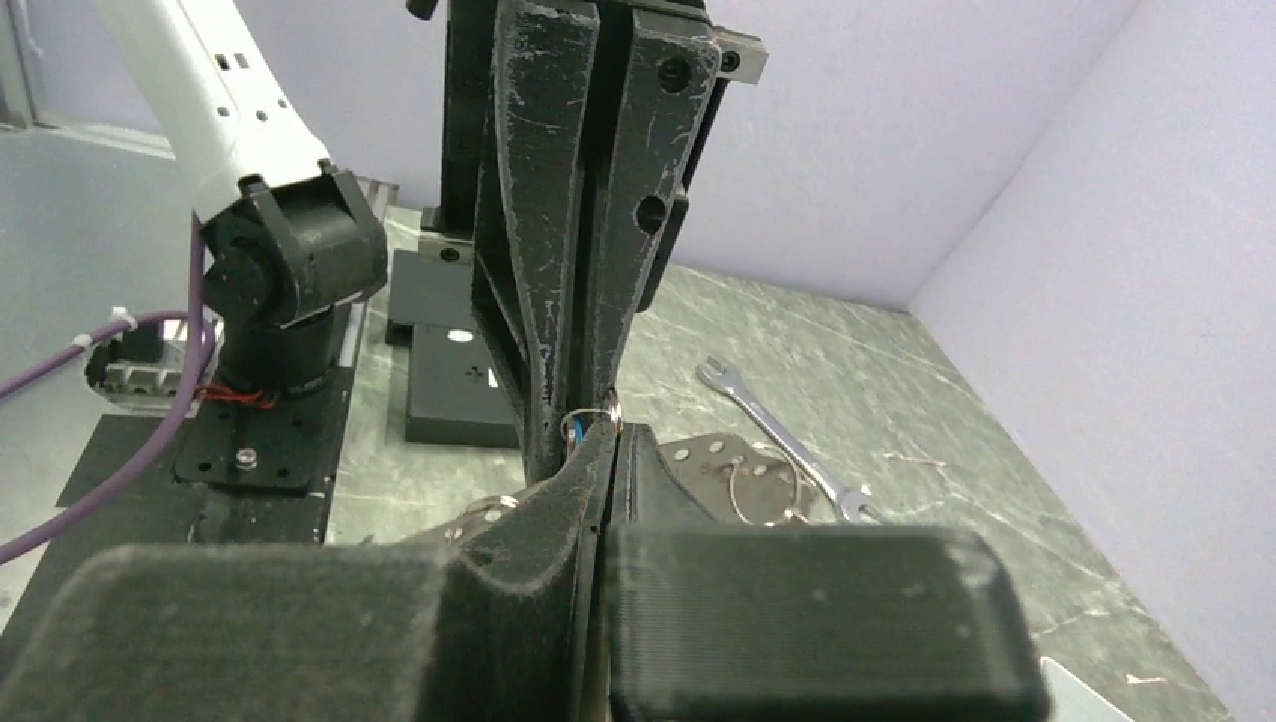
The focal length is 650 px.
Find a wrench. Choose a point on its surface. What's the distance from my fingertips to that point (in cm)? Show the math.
Where the fingertips would meet: pixel (624, 440), depth ≈ 14.9 cm
Wrench: pixel (715, 372), depth ≈ 63.3 cm
Forward = object depth - fingertip depth = 63.3 - 14.9 = 48.4 cm
Right of the fingertips ≈ 6.9 cm
Down from the fingertips ≈ -0.5 cm
Straight-line distance = √(forward² + right² + down²) = √(48.4² + 6.9² + (-0.5)²) = 48.9 cm
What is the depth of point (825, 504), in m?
0.553
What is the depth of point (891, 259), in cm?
88.2
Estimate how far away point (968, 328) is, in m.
0.846
